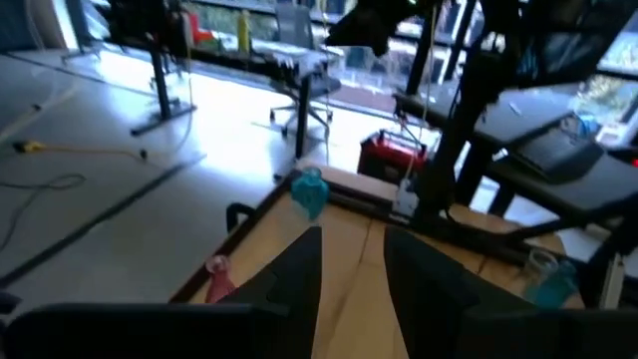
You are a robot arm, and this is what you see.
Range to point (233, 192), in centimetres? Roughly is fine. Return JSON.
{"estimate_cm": 217}
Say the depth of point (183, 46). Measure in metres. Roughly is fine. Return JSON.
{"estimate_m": 2.17}
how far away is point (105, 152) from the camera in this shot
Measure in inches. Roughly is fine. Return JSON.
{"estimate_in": 94}
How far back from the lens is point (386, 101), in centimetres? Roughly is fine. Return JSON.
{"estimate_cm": 337}
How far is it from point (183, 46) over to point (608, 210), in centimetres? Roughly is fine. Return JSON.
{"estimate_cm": 236}
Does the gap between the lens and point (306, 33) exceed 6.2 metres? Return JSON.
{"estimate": false}
